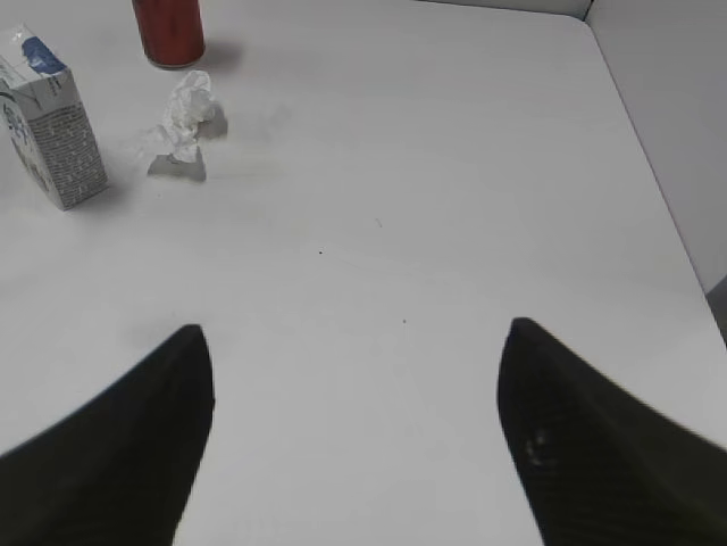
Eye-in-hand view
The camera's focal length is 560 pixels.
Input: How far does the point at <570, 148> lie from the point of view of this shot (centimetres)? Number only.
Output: 49.8
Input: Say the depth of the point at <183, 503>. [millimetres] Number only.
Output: 105
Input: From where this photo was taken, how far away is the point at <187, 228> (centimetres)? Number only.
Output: 40.3
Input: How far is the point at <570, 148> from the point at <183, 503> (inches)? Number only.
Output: 18.5
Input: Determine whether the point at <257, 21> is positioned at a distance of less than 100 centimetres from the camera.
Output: Yes
